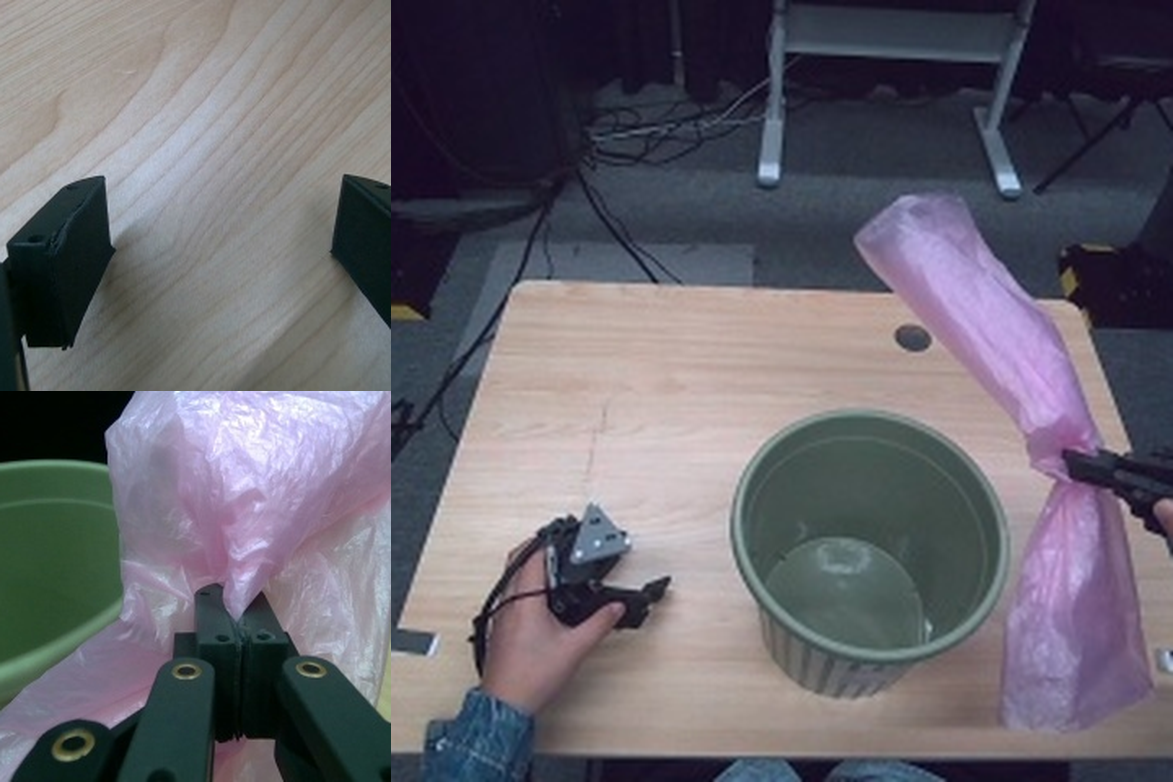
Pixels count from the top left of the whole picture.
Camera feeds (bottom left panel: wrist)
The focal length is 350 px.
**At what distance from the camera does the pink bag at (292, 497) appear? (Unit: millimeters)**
~98 millimeters

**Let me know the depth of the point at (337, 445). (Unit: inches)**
~3.9 inches

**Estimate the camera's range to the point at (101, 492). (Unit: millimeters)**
~276 millimeters

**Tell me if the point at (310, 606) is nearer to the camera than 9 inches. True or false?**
true

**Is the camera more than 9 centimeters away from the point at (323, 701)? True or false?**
false

